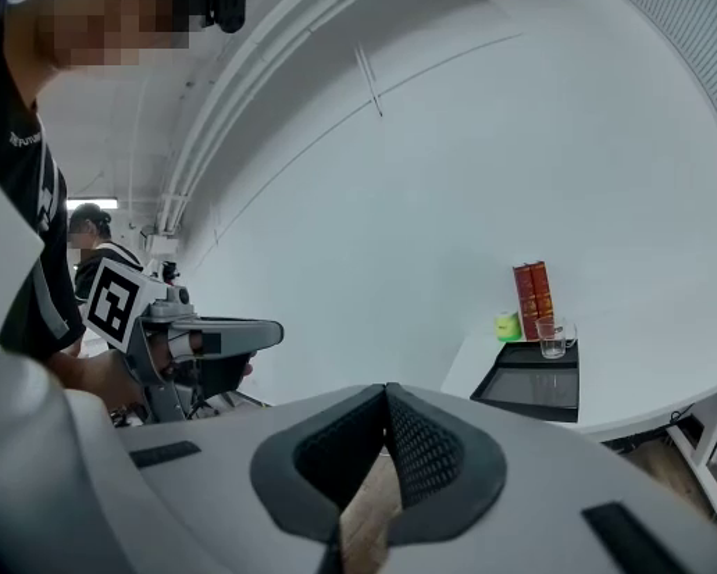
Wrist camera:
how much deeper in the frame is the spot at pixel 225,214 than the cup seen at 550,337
174.3 centimeters
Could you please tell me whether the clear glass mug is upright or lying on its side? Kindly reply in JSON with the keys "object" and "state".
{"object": "clear glass mug", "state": "upright"}
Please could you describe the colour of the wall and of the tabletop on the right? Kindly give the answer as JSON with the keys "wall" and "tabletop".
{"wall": "white", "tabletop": "white"}
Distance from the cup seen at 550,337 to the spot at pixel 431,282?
56.6 centimeters
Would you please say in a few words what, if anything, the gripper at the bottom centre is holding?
Nothing; it's empty.
